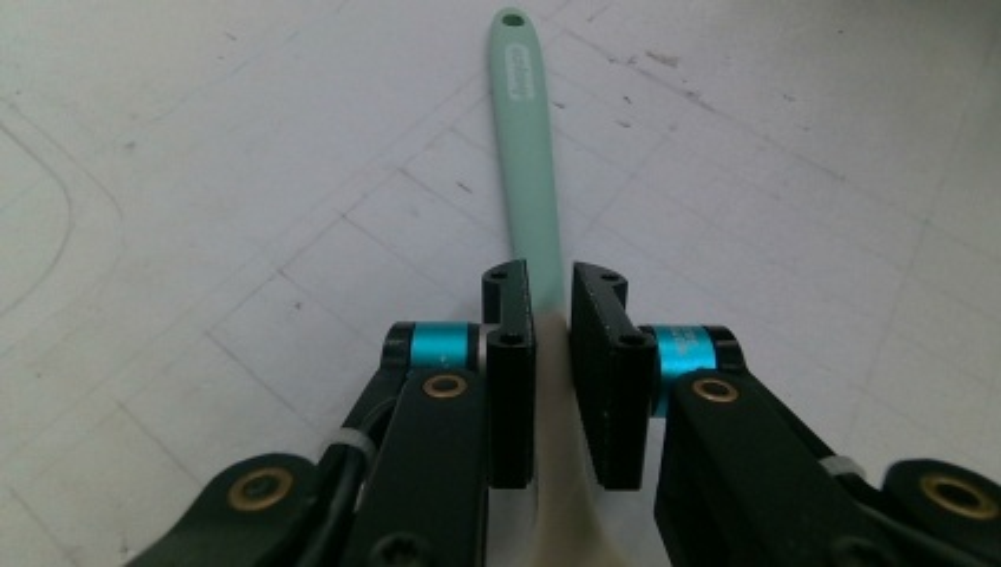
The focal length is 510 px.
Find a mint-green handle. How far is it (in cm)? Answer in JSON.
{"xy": [520, 98], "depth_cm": 13.8}
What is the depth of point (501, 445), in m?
0.076
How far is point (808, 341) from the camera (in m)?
0.119
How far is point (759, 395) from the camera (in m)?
0.065
